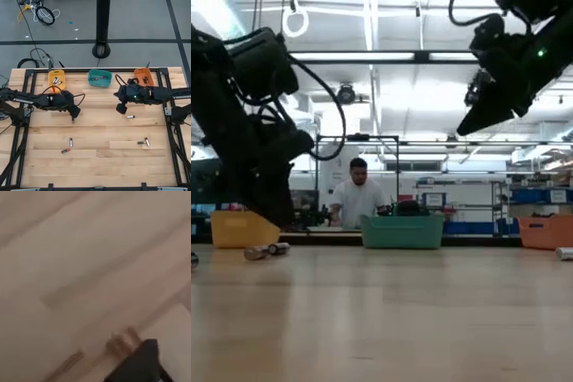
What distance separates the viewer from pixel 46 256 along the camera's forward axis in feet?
0.506

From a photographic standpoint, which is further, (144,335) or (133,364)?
(144,335)

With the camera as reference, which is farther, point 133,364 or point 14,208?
point 14,208

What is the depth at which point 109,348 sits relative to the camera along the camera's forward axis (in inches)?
5.64

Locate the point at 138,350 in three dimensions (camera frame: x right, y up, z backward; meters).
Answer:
(0.013, -0.019, -0.093)

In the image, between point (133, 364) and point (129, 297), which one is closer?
point (133, 364)

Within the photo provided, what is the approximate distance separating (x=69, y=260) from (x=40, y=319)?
30 mm

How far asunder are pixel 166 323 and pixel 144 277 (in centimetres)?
2.4

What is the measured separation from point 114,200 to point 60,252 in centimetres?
3.8

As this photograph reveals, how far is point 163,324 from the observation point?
146 mm

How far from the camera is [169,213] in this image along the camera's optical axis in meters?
0.161

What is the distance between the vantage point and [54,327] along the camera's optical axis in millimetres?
146

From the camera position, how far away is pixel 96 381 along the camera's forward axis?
0.140 m

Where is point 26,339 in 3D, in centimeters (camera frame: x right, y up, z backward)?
(-2.9, -2.3, -14.5)

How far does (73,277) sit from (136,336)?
0.130 ft

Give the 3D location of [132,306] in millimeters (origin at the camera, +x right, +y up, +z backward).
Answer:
(17, -9, -148)

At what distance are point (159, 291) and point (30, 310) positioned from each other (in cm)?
5.9

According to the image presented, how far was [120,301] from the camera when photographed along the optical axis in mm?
149

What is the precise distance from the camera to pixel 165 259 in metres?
0.154

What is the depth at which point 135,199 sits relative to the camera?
0.533 feet

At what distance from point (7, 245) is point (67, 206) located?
34 millimetres
